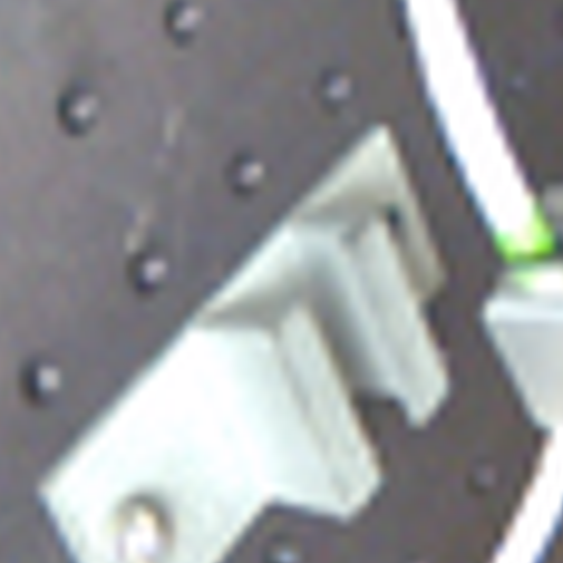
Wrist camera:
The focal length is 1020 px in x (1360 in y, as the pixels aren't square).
Which one's further back, the spot at pixel column 33, row 529 or the spot at pixel column 364, row 529?
=> the spot at pixel column 364, row 529
How far back from the lens is the spot at pixel column 247, row 480?
=> approx. 0.188 metres
Give the depth of the spot at pixel column 121, row 519 relative to the camera.
=> approx. 0.170 metres
How far off is the spot at pixel column 140, row 412 from whoever took this picture?
=> approx. 0.175 metres
Range to the spot at pixel column 140, row 198?
=> approx. 0.180 metres
